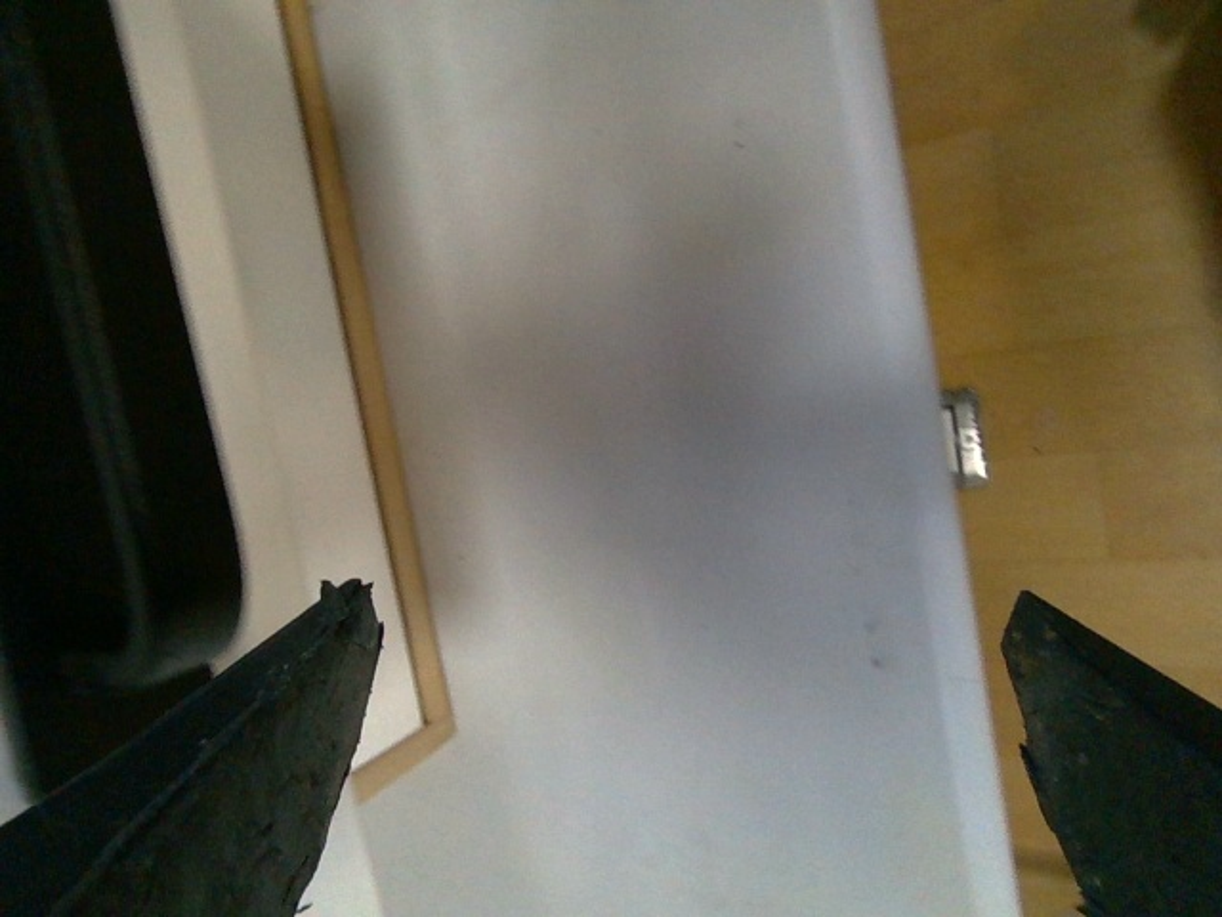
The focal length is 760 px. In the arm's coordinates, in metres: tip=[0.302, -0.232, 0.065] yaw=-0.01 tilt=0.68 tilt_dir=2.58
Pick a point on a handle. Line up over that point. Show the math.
Handle: pixel (96, 440)
Spot straight below the gripper: (902, 475)
Gap right in the picture: about -0.063 m
Gap up in the picture: about 0.020 m
Picture right, in the arm's axes = (cos(yaw), sin(yaw)) = (cos(-0.01), sin(-0.01)) = (1.000, -0.010)
Picture up, in the arm's axes = (-sin(yaw), cos(yaw)) = (0.010, 1.000)
Move = gap right * picture right + gap up * picture up = -0.063 * (1.000, -0.010) + 0.020 * (0.010, 1.000) = (-0.063, 0.021) m
Target = tip + move = (0.302, -0.232) + (-0.063, 0.021) = (0.239, -0.211) m
Length of the move = sqrt((-0.063)^2 + 0.021^2) = 0.066 m
Already lined up (within 0.02 m)? 0.066 >= 0.02, so no
